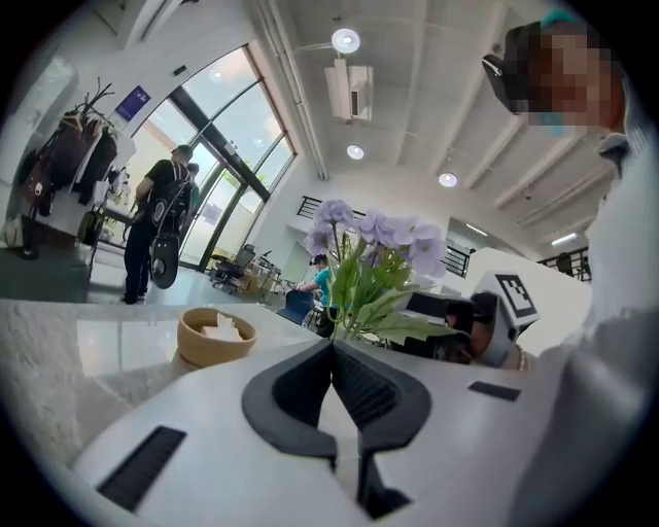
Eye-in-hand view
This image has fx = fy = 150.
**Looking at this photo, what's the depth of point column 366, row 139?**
447 cm.

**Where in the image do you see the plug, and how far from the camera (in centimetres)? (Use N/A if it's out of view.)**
N/A

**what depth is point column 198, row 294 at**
216 cm.

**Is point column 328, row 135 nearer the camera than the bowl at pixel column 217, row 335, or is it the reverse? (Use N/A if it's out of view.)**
The bowl at pixel column 217, row 335.

